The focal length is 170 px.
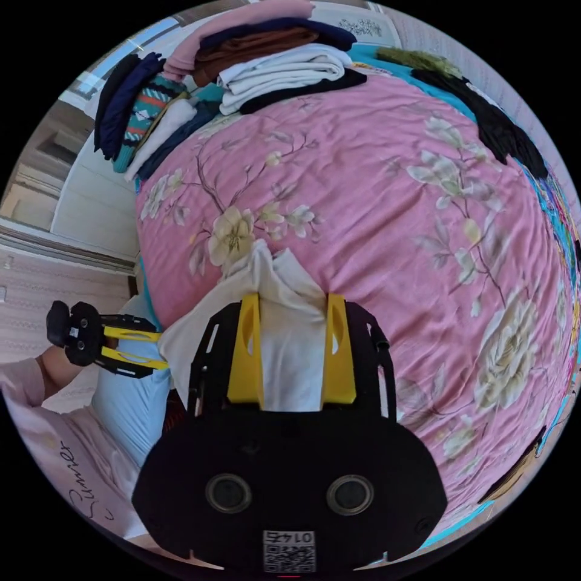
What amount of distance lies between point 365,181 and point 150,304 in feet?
1.229

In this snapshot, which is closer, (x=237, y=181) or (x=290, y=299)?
(x=290, y=299)

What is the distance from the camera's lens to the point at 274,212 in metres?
0.168

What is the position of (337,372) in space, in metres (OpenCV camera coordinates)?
(0.020, 0.033, 0.068)

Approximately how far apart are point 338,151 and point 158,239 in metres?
0.308

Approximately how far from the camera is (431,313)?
125mm

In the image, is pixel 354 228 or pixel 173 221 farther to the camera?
pixel 173 221

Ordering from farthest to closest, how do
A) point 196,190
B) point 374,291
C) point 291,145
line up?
point 196,190, point 291,145, point 374,291

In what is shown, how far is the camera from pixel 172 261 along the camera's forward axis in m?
0.213

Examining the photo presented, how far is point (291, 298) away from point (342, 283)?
0.047m

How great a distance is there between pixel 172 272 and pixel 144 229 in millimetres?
175

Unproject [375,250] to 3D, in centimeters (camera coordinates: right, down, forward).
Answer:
(7.7, -4.3, 14.3)

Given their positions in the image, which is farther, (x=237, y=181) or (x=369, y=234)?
(x=237, y=181)

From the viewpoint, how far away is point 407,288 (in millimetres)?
134

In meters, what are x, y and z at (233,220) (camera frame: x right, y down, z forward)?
(-0.068, -0.089, 0.181)

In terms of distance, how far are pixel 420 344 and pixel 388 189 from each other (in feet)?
0.524

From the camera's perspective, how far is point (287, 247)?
16.0 centimetres

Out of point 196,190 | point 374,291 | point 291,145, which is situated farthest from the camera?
point 196,190

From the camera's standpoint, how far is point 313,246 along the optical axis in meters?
0.156

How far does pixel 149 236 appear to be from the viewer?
0.809 ft

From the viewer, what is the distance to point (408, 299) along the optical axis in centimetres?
13.2

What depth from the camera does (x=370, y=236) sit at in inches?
5.71

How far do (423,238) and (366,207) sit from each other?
0.066m
